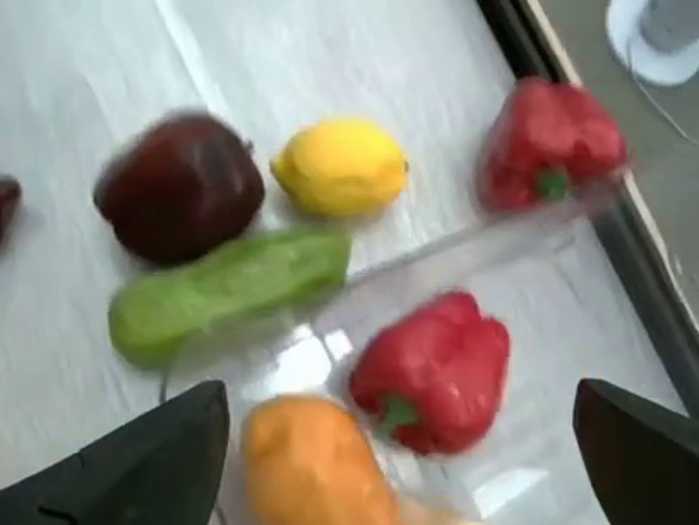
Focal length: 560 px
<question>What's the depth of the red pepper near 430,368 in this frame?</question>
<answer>Approximately 25 centimeters.</answer>
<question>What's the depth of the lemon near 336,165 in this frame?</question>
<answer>Approximately 28 centimeters.</answer>
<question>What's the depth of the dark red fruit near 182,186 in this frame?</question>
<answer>Approximately 25 centimeters.</answer>
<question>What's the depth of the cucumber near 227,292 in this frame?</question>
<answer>Approximately 26 centimeters.</answer>
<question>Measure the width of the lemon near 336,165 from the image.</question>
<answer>Looks like 5 centimeters.</answer>
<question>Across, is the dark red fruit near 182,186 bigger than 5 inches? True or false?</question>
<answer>False</answer>
